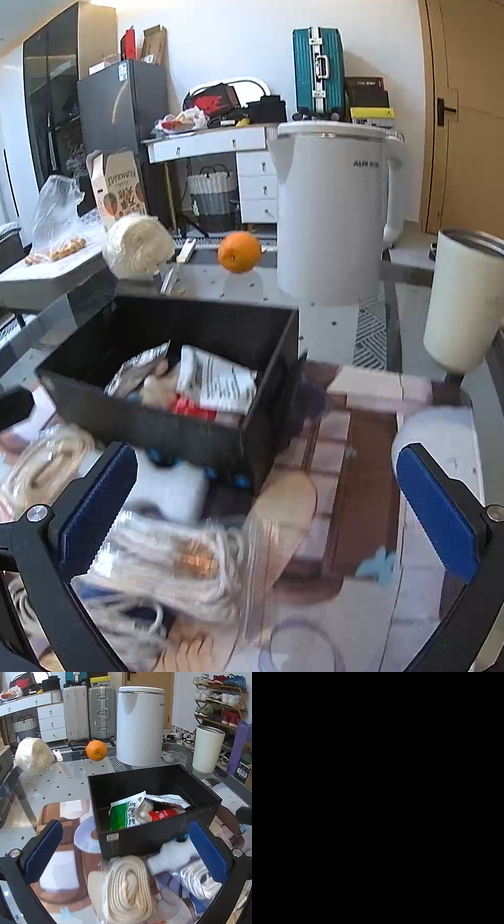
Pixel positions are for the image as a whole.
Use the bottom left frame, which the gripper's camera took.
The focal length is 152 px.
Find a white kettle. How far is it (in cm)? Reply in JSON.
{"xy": [139, 724], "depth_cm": 37.9}
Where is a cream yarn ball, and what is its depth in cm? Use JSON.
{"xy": [35, 756], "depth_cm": 35.7}
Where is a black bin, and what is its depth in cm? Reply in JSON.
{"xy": [152, 834], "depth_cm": 16.6}
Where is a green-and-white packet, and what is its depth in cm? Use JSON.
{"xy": [125, 812], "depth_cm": 21.8}
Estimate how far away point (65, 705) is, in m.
1.570
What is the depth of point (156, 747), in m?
0.433
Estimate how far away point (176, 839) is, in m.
0.193
